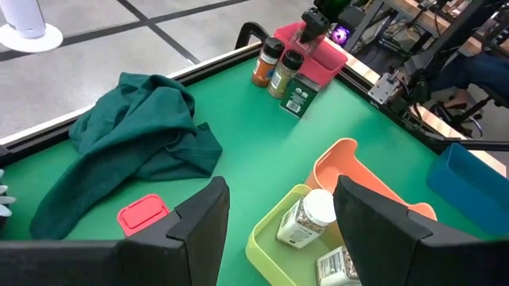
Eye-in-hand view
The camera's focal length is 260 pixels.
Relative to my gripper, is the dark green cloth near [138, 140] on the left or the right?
It's left for the dark green cloth near [138, 140].
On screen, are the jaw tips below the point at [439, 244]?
No.
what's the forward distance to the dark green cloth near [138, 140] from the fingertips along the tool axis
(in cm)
The dark green cloth near [138, 140]: 25.1 cm.
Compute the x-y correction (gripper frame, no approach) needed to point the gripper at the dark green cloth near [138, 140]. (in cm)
Go 18.0 cm left and 6.3 cm down.
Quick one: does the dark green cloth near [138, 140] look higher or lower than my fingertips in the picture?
The dark green cloth near [138, 140] is higher in the picture.
